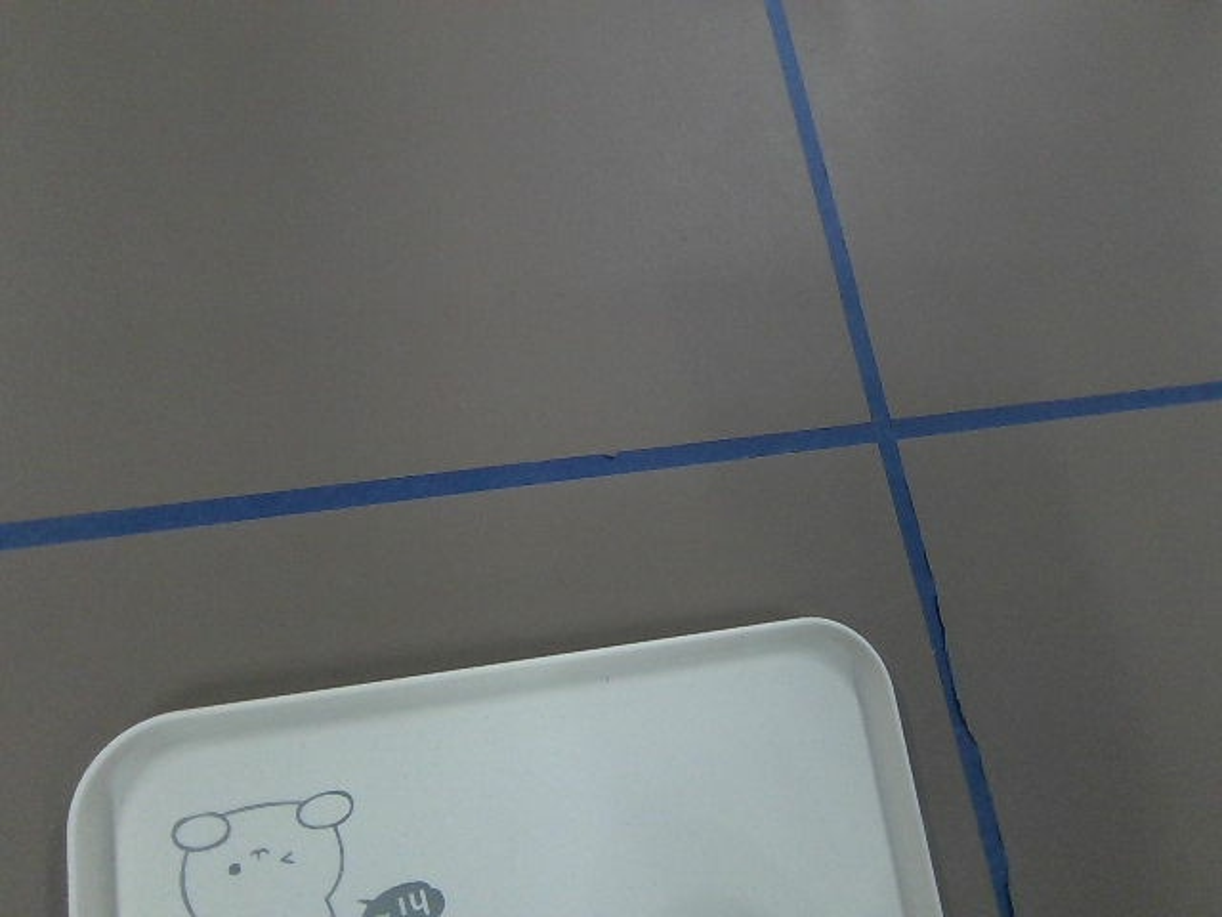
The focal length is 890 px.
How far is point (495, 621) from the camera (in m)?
0.353
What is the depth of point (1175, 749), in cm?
40.7
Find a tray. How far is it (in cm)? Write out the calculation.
Pixel: (711, 774)
Edge pixels: (88, 767), (907, 767)
Span in the image = 907 - 88 = 819 px
Actual span ~ 30.9 cm
Distance = focal length * actual span / span in the image = 890 * 30.9 / 819 = 33.6 cm
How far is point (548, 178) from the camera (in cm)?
41.1
